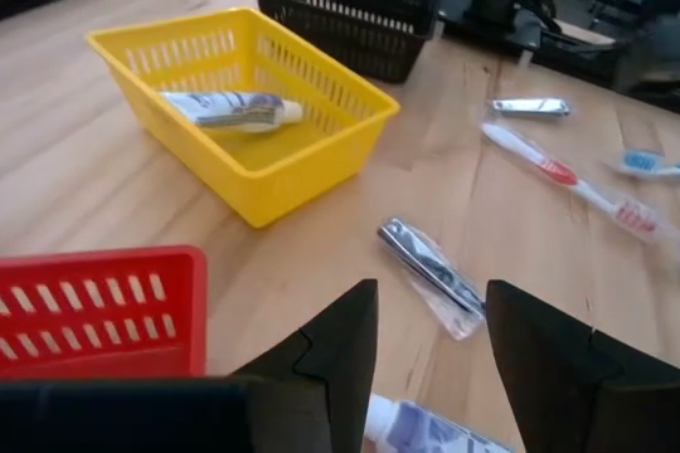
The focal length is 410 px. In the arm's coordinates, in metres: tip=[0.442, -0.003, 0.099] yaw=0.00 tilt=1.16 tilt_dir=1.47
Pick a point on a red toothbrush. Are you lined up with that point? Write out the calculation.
Red toothbrush: at (571, 180)
Spot straight below the gripper: (375, 418)
Gap right in the image: about 0.145 m
Gap up in the image: about 0.191 m
Image right, in the arm's axes = (cos(yaw), sin(yaw)) = (cos(0.00), sin(0.00)) = (1.000, 0.000)
Image up, in the arm's axes = (-sin(yaw), cos(yaw)) = (0.000, 1.000)
Move = gap right * image right + gap up * image up = 0.145 * (1.000, 0.000) + 0.191 * (0.000, 1.000) = (0.145, 0.191) m
Goal = tip + move = (0.442, -0.003) + (0.145, 0.191) = (0.587, 0.188) m
Distance to move = sqrt(0.145^2 + 0.191^2) = 0.240 m
Lined up (within 0.02 m)? 0.240 >= 0.02, so no
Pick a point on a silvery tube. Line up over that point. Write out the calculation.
Silvery tube: at (430, 262)
Spot straight below the gripper: (375, 418)
Gap right in the image: about 0.028 m
Gap up in the image: about 0.090 m
Image right, in the arm's axes = (cos(yaw), sin(yaw)) = (cos(0.00), sin(0.00)) = (1.000, 0.000)
Image up, in the arm's axes = (-sin(yaw), cos(yaw)) = (0.000, 1.000)
Move = gap right * image right + gap up * image up = 0.028 * (1.000, 0.000) + 0.090 * (0.000, 1.000) = (0.028, 0.090) m
Goal = tip + move = (0.442, -0.003) + (0.028, 0.090) = (0.470, 0.087) m
Distance to move = sqrt(0.028^2 + 0.090^2) = 0.094 m
Lined up before the move (within 0.02 m)? 0.094 >= 0.02, so no
